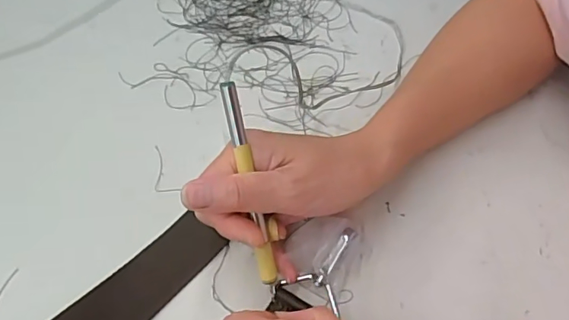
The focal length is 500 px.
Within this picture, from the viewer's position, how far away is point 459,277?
32.4 centimetres

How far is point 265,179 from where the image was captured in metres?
0.286

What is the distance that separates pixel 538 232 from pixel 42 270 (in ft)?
1.121

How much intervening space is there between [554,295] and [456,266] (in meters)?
0.063

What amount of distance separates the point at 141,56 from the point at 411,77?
0.239 meters

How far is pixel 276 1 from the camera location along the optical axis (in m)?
0.490

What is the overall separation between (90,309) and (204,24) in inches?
10.86

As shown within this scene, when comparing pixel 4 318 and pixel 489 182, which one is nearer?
pixel 4 318

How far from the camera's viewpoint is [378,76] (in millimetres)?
430

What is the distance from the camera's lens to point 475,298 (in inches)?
12.41

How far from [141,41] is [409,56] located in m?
0.240

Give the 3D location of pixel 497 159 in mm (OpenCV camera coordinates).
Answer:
(164, 0, 376)

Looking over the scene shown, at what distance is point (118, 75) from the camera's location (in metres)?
0.443

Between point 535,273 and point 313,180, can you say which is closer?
point 313,180

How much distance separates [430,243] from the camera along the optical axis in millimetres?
341

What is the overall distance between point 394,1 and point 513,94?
0.159m

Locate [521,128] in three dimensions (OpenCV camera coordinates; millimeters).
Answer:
(188, -25, 389)

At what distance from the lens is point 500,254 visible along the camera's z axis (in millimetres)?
332

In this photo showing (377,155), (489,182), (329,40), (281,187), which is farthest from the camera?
(329,40)

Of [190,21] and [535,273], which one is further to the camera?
[190,21]

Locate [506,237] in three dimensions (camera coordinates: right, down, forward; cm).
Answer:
(15.4, 5.4, 34.0)

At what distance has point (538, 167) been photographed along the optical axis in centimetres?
37.1

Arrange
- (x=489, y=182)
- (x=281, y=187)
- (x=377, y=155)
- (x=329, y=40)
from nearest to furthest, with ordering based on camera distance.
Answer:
(x=281, y=187) < (x=377, y=155) < (x=489, y=182) < (x=329, y=40)
